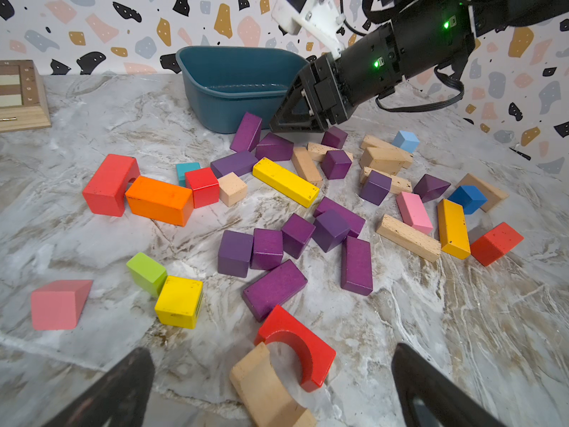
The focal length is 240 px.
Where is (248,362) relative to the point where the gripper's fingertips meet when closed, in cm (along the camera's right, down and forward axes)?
(-2.1, 4.4, 7.0)

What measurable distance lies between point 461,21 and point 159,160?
1.095 ft

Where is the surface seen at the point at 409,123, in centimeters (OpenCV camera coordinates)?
(27.6, -18.7, 55.3)

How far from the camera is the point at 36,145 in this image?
0.882 ft

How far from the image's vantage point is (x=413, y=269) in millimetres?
289

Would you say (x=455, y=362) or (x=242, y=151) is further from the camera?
(x=242, y=151)

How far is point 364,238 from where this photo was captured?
11.84 inches

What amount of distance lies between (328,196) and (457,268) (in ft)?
0.58

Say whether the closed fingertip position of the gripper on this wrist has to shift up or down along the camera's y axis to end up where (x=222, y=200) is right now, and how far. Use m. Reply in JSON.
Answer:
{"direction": "up", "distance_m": 0.067}

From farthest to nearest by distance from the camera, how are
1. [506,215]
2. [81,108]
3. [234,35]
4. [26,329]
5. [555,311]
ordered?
[234,35]
[506,215]
[81,108]
[555,311]
[26,329]

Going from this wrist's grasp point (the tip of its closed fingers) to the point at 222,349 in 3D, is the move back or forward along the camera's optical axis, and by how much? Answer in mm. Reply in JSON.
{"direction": "forward", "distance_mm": 93}

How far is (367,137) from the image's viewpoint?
43.8 cm

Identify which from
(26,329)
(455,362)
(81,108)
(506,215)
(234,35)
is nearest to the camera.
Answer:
(26,329)

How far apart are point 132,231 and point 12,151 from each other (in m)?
0.18

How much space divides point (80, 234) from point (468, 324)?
40.0 cm

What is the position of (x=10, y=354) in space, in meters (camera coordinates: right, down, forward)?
(-0.188, 0.090, 0.152)

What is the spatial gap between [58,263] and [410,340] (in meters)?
0.33

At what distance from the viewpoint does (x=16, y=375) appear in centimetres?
14.7

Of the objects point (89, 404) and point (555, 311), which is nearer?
point (89, 404)

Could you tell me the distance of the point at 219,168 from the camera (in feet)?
0.97

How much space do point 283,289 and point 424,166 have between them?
0.37 metres

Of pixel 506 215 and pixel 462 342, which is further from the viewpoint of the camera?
pixel 506 215

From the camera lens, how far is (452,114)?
64.6cm

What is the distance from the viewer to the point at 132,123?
33.3cm

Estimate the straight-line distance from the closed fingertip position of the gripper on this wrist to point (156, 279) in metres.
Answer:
0.13

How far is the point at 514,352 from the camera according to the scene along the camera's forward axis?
251mm

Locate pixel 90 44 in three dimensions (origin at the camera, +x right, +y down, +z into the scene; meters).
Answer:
(-0.341, -0.278, 0.413)
